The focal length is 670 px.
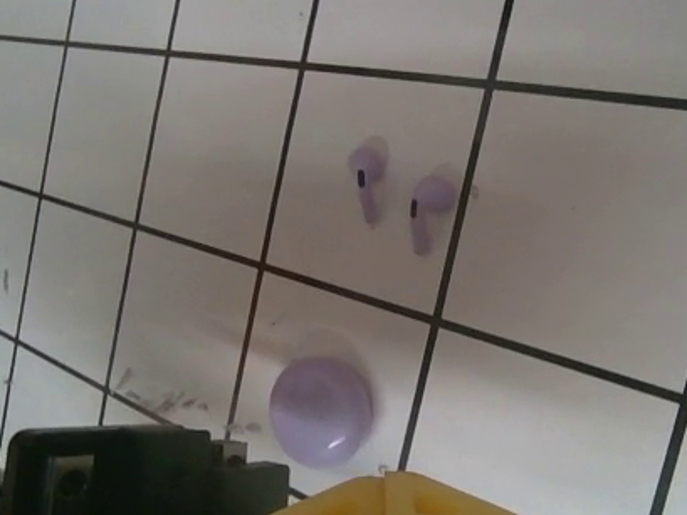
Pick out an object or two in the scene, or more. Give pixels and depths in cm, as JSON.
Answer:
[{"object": "lilac round disc", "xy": [325, 406], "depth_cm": 28.7}]

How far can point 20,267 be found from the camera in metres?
0.456

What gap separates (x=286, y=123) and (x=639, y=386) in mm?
200

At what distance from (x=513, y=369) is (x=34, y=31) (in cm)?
39.4

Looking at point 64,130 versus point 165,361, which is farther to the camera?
point 64,130

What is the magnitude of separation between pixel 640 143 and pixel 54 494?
8.41 inches

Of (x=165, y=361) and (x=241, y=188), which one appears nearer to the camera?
(x=241, y=188)

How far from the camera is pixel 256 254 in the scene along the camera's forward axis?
0.336 m

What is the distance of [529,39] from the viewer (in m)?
0.260

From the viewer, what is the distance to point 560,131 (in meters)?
0.252

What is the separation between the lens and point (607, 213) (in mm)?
241

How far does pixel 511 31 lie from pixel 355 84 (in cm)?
7.6

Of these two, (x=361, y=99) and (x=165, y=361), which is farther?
(x=165, y=361)

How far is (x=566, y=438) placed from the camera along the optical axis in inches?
9.66

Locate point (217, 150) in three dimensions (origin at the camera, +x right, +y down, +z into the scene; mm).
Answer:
(-66, -57, 356)

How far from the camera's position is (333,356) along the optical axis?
0.307 metres

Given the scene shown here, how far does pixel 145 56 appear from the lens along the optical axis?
1.285 ft

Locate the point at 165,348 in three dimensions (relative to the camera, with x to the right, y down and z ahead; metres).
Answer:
(-0.098, 0.050, 0.371)
